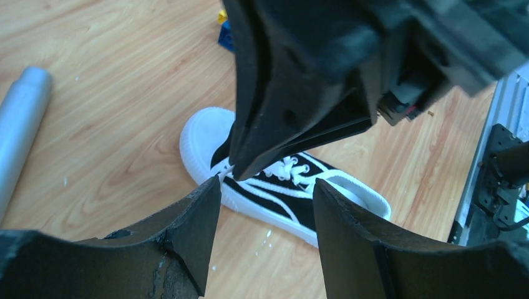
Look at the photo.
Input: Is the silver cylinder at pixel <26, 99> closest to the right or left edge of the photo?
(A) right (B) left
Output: B
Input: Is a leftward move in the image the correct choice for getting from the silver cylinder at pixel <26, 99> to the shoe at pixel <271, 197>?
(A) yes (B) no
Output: B
